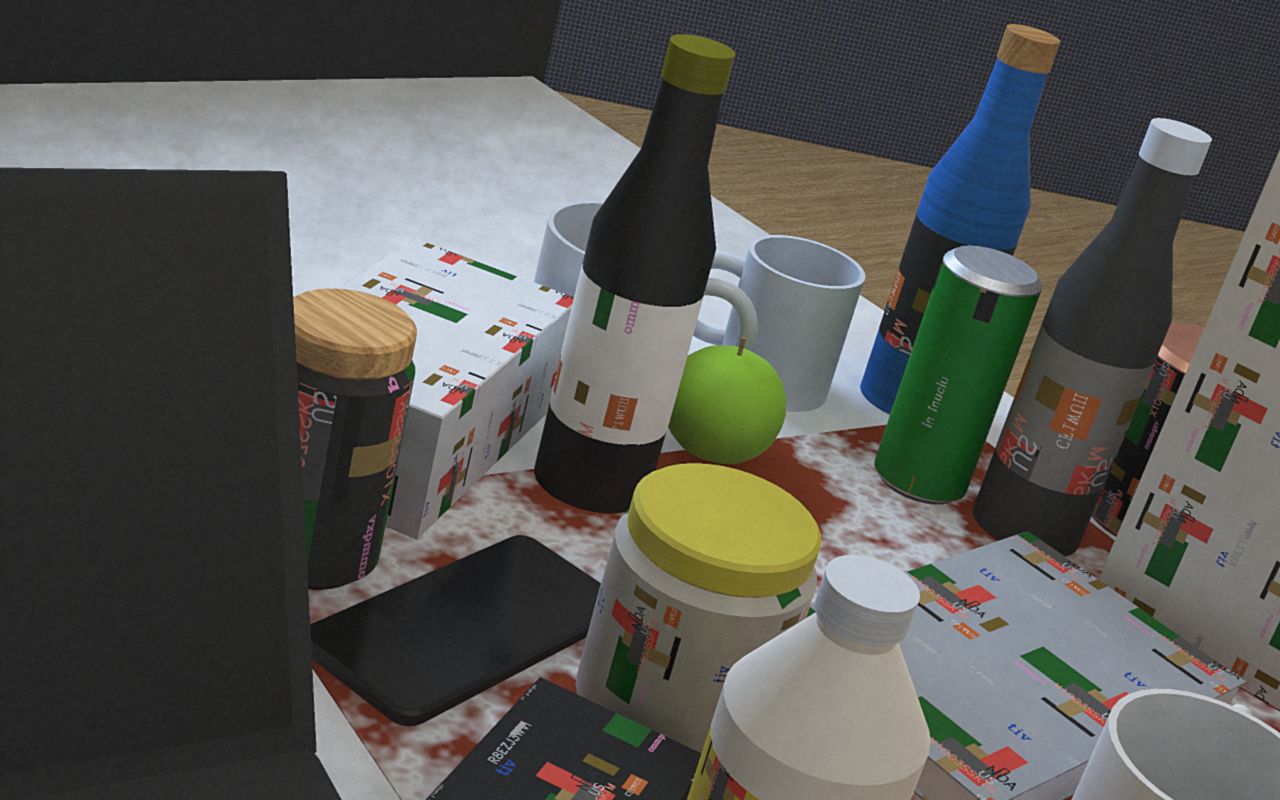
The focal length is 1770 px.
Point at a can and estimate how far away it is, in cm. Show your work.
Pixel: (957, 373)
Endpoints: (914, 500), (1000, 251)
Size in the image = √((1000 − 914)² + (500 − 251)²) = 263 px
Real size ≈ 14.0 cm
Depth = focal length × real size / size in the image = 1770 × 14.0 / 263 = 94.2 cm
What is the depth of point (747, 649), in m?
0.681
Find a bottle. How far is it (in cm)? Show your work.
Pixel: (638, 295)
Endpoints: (585, 509), (703, 37)
Size in the image = √((703 − 585)² + (509 − 37)²) = 487 px
Real size ≈ 23.5 cm
Depth = focal length × real size / size in the image = 1770 × 23.5 / 487 = 85.4 cm
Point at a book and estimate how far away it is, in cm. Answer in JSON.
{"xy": [1031, 669], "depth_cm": 79.9}
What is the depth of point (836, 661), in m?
0.541
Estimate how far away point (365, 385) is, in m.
0.713
